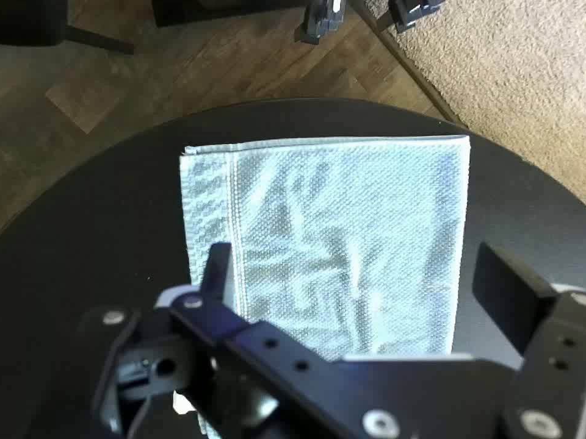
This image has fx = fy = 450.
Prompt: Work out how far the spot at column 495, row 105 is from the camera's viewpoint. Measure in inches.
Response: 50.3

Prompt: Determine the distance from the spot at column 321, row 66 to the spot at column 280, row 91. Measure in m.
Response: 0.135

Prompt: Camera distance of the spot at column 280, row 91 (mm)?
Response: 1305

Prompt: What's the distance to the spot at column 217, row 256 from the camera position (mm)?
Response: 145

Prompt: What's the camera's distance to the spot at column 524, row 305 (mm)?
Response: 133

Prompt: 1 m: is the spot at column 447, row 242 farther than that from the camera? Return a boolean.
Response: False

